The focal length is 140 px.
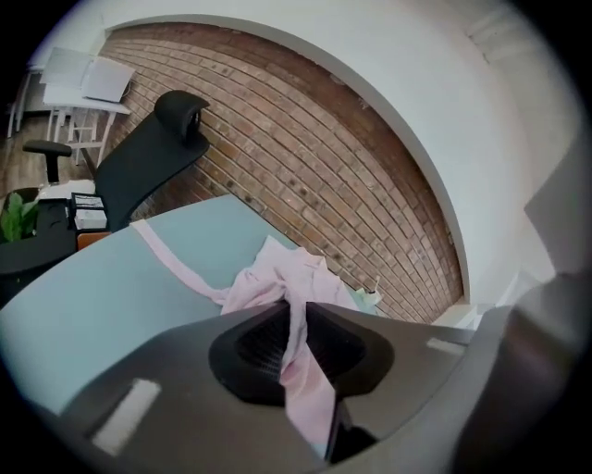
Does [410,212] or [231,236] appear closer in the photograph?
[231,236]

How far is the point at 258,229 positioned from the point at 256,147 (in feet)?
1.117

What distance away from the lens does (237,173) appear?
551 millimetres

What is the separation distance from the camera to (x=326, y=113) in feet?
1.490

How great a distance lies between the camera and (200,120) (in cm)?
42.8

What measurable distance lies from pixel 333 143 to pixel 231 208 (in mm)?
479

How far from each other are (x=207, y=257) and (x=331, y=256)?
56.2 cm

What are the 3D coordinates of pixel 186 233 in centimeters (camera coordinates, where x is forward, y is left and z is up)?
(26.2, 23.9, 0.3)

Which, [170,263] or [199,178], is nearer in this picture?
[170,263]

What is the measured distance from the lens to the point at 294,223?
2.057 ft

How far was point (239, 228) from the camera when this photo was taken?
429mm

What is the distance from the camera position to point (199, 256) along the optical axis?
24.9cm

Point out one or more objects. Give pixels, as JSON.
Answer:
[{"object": "garment", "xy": [277, 273]}]

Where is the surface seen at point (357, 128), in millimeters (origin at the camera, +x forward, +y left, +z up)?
(469, -259, 445)

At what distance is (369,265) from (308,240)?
1.224 feet

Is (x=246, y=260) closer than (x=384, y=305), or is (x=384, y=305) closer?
(x=246, y=260)

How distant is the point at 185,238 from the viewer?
9.96 inches

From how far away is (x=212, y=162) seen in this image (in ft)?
1.743
